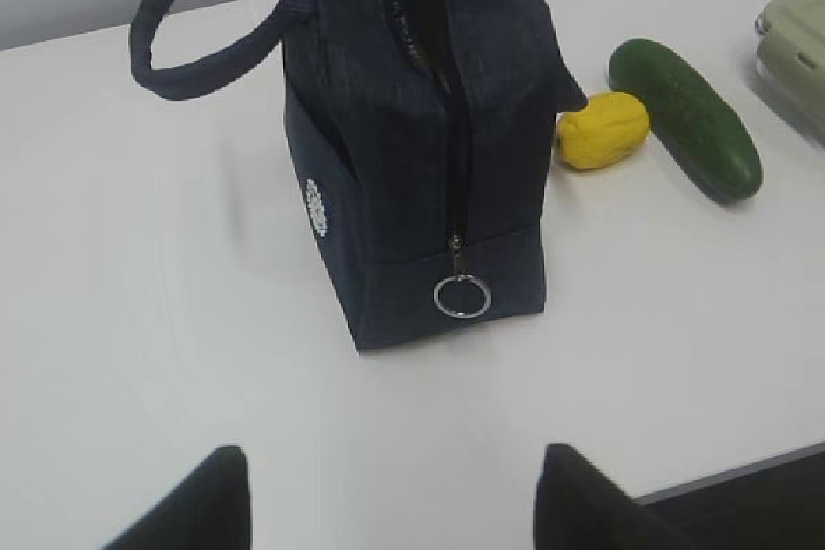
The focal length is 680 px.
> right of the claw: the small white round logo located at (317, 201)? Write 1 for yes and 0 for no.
0
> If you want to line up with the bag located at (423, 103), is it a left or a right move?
Right
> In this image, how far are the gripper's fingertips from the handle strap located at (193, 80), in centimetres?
Approximately 27.0 centimetres
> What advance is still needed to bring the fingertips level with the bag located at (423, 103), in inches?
Approximately 8.5 inches
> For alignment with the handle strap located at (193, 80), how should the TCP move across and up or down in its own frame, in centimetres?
Left by 9.3 centimetres, up by 5.8 centimetres
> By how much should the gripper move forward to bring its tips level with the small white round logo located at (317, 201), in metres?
Approximately 0.301 metres
